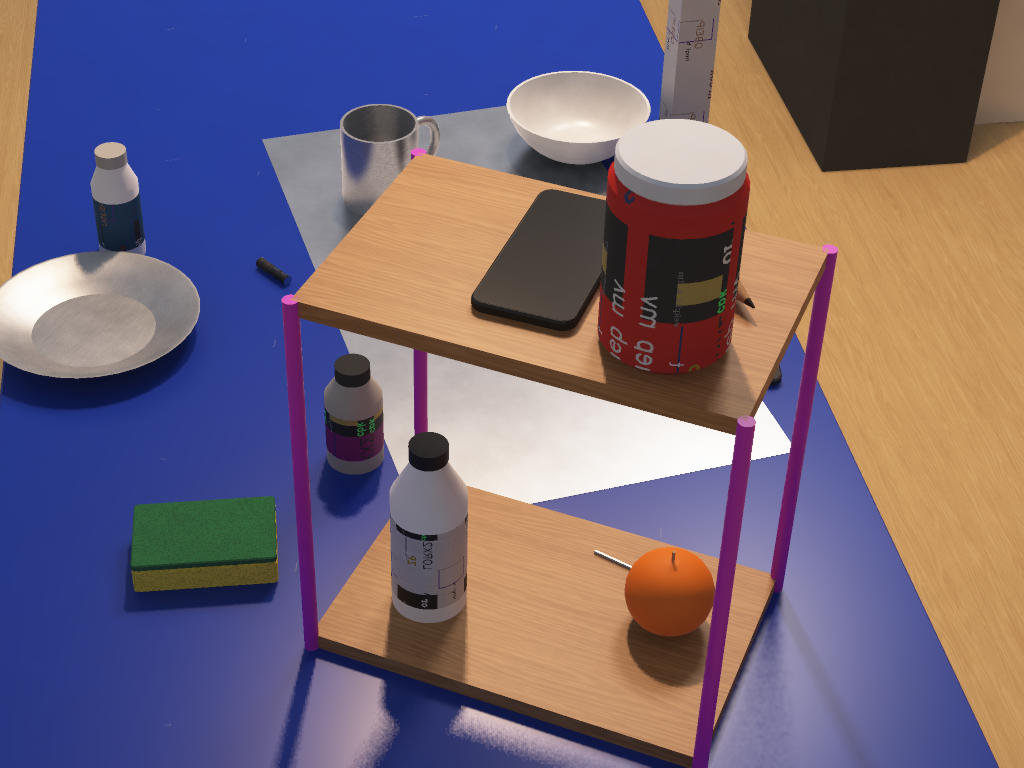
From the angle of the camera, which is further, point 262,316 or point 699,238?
point 262,316

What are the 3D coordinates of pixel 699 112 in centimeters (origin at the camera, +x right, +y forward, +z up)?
(20.4, 198.2, 29.6)

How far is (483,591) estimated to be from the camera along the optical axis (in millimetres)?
1441

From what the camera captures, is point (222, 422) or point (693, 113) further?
point (693, 113)

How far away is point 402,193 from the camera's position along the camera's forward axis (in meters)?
1.310

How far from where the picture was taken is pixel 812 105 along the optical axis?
3510 millimetres

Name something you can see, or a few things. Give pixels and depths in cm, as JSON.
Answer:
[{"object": "plate", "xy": [94, 314], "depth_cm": 173.3}, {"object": "bowl", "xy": [576, 114], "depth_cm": 203.6}]

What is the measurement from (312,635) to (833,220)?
2.159 m

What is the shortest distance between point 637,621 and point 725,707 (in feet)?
0.303

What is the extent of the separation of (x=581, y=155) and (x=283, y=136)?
33.7 cm

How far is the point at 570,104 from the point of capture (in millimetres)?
2036

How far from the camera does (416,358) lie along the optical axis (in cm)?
146.9

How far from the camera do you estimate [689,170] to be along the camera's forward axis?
107.4 centimetres

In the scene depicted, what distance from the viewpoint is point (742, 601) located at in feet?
4.721

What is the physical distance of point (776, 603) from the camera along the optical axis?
145.8cm

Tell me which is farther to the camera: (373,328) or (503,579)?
(503,579)

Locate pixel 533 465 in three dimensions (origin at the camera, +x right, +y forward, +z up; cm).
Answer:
(1.9, 158.2, -7.1)

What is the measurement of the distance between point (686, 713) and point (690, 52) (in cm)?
83.8
